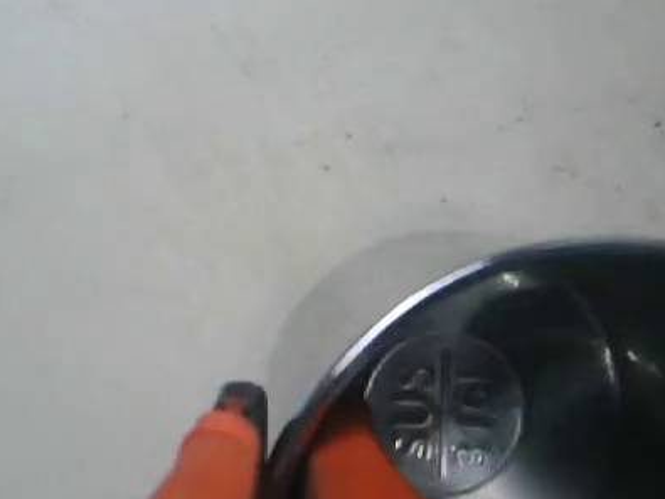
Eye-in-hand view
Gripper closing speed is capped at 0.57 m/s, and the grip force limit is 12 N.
Which is farther out, the steel mug at <544, 427> or point <611, 159>? Tell me briefly.
Answer:
Point <611, 159> is further away.
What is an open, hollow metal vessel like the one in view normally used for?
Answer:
Holding food or drink
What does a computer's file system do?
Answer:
It organizes how files are stored and found on a storage device.
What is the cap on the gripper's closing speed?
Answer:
0.57 m/s
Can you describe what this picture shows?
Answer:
A shiny, dark-looking metal container with a round stamped mark sits at the lower right on a scuffed whitish surface, with an orange and black gripper tip at its rim.
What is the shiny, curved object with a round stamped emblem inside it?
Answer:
A metal cup or bowl
What's the depth to point <551, 479>? Tell me briefly.
Answer:
I'd estimate 0.152 m.
